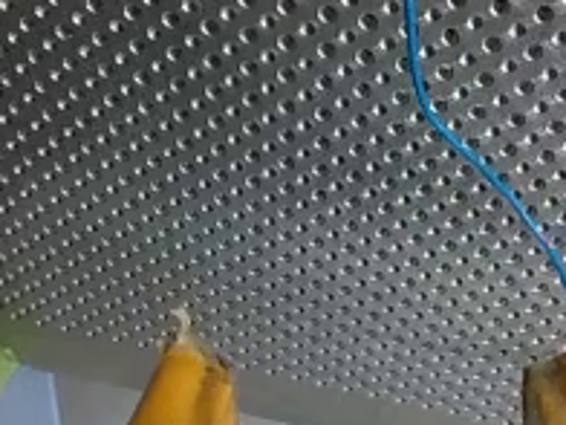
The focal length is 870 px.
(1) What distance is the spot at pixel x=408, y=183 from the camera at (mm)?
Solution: approx. 483 mm
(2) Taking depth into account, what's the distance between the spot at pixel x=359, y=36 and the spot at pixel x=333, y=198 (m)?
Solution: approx. 0.112 m
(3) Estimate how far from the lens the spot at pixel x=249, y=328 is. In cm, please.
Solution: approx. 61.7 cm
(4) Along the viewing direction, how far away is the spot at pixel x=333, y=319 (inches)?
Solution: approx. 23.0 in
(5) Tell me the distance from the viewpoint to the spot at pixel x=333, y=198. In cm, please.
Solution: approx. 50.7 cm
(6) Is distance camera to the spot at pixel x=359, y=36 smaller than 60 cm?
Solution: yes
